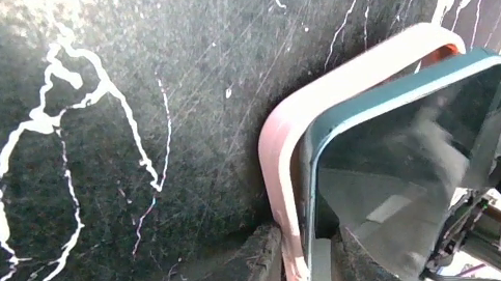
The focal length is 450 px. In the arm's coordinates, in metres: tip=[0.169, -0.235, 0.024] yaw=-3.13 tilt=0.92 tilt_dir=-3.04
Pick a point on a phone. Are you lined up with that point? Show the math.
Phone: pixel (424, 44)
Where the gripper would land, going straight down: (304, 230)
Offset right in the image ≈ 0.045 m
Offset up in the image ≈ 0.051 m
Image right, in the arm's axes = (cos(yaw), sin(yaw)) = (cos(-3.13), sin(-3.13)) = (-1.000, -0.012)
Image up, in the arm's axes = (-sin(yaw), cos(yaw)) = (0.012, -1.000)
Move = offset right × image right + offset up × image up = 0.045 × (-1.000, -0.012) + 0.051 × (0.012, -1.000) = (-0.044, -0.052) m
Target = tip + move = (0.169, -0.235) + (-0.044, -0.052) = (0.125, -0.287) m
Length of the move = √((-0.044)² + (-0.052)²) = 0.068 m
Lined up (within 0.02 m)? 0.068 ≥ 0.02, so no
